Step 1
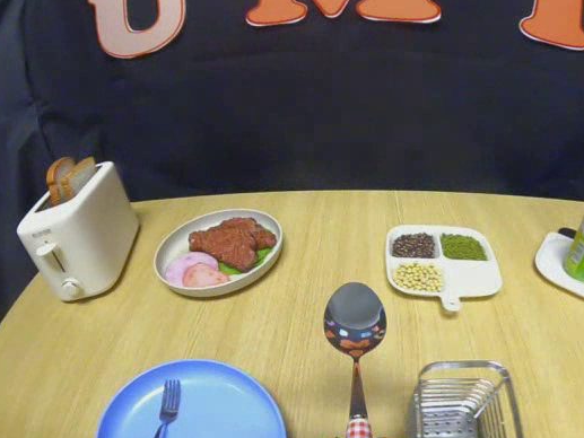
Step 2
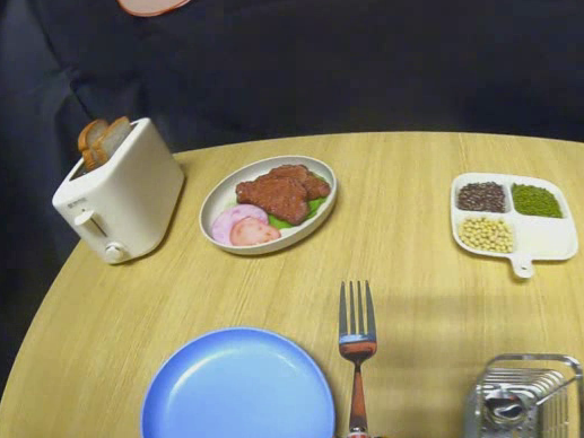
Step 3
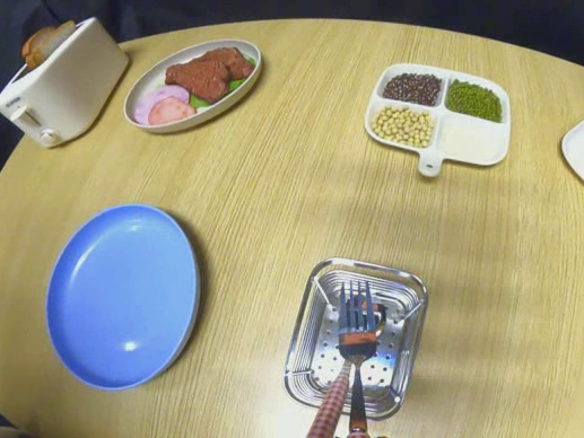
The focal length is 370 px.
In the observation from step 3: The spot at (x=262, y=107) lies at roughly 43.9cm from the camera.
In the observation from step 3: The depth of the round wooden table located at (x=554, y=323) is 25.3cm.
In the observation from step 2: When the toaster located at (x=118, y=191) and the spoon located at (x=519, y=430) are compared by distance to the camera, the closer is the spoon.
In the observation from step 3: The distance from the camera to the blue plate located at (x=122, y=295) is 35.3cm.
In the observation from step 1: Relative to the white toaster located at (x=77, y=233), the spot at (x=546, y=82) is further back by 7.4cm.
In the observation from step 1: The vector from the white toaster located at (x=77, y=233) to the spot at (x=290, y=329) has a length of 33.4cm.
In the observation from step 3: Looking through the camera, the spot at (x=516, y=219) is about 30.7cm away.
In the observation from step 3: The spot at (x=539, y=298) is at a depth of 26.7cm.
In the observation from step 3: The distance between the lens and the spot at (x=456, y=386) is 25.0cm.
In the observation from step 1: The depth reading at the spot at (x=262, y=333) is 41.1cm.
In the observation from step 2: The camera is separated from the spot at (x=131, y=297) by 48.5cm.
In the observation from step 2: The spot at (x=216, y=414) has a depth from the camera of 30.6cm.
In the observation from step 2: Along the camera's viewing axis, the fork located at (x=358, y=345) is 18.6cm out.
